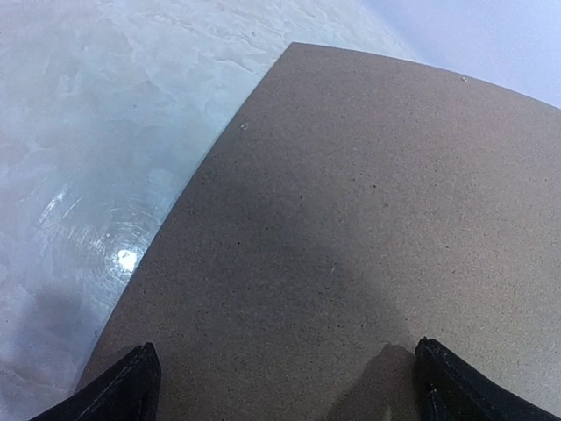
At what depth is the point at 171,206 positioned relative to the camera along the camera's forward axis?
0.140 meters

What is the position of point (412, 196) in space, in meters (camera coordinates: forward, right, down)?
(0.123, 0.055, -0.006)

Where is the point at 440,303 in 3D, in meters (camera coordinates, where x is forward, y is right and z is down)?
(0.094, 0.055, 0.032)

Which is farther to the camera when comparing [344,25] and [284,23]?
[344,25]

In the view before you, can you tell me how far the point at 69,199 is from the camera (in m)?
0.114

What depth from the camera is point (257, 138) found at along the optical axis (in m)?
0.158

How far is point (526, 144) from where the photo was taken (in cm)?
12.4

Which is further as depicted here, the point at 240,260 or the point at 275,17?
the point at 275,17

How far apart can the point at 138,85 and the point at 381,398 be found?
0.179 meters

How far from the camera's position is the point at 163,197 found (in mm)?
139

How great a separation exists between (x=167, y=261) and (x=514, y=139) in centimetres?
18.0

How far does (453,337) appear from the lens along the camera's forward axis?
8.5cm

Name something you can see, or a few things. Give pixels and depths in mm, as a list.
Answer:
- board [351, 220]: 122 mm

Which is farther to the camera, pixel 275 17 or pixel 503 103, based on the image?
pixel 275 17

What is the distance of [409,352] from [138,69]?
0.606 feet

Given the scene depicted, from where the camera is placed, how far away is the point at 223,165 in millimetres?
150

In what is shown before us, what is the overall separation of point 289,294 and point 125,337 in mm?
68

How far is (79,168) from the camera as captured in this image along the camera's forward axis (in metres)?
0.120
